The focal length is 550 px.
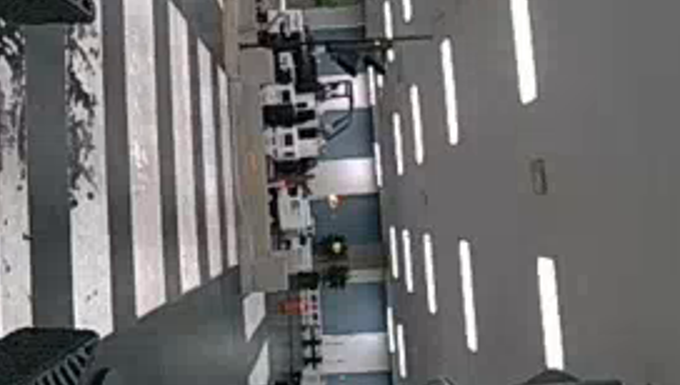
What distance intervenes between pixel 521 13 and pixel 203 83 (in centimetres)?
286.1

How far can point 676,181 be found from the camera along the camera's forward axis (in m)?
2.60

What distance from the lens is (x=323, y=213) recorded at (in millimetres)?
14504

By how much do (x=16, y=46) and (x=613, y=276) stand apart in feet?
10.55

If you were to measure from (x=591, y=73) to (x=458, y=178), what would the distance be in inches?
132.12

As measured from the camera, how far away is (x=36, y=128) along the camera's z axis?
79.29 inches

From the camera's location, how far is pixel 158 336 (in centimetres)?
335.2

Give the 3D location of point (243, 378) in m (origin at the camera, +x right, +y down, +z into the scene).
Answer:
(-1.120, 2.139, 6.238)

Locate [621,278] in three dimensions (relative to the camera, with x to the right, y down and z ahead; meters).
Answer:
(1.544, 0.474, 3.144)

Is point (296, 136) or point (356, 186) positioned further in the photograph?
point (356, 186)

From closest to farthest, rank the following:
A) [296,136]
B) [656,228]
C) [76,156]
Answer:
[76,156] < [656,228] < [296,136]

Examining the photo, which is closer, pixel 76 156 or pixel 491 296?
pixel 76 156

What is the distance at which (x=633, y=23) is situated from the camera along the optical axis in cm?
280.8

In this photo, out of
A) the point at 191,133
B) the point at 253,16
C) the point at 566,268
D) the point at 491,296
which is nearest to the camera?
the point at 566,268

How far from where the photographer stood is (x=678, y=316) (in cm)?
265.5

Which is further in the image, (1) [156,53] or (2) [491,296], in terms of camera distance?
(2) [491,296]

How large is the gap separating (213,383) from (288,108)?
18.090ft

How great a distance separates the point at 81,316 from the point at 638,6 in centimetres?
303.3

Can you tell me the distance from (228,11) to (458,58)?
2787 millimetres

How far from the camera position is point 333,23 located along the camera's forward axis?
1359.2 cm

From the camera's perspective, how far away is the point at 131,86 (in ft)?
10.18

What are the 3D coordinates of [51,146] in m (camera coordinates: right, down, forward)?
(-1.186, -0.189, 2.126)

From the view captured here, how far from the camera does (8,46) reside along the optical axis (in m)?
1.86
